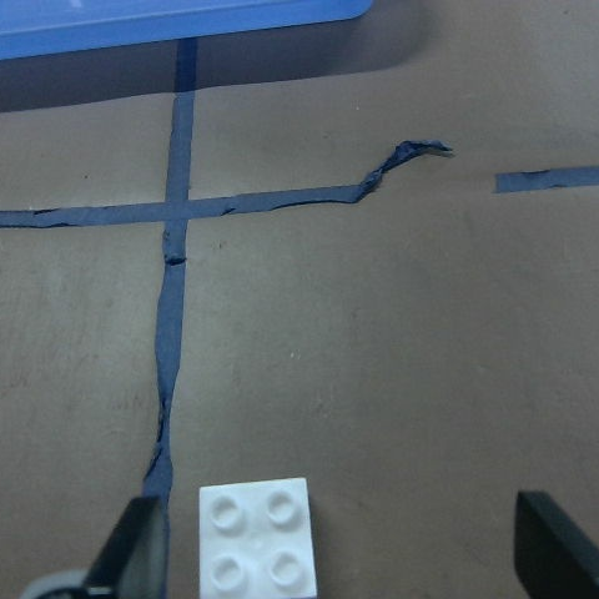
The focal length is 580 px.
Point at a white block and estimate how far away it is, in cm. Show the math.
Position in the image: (256, 542)
Endpoints: (200, 538), (311, 538)
Size in pixels = 311 - 200 = 111 px
Real size: about 3.1 cm
Depth = focal length * real size / size in pixels = 580 * 3.1 / 111 = 16.2 cm
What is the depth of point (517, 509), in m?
0.144
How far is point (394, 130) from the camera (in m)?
0.261
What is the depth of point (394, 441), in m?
0.194
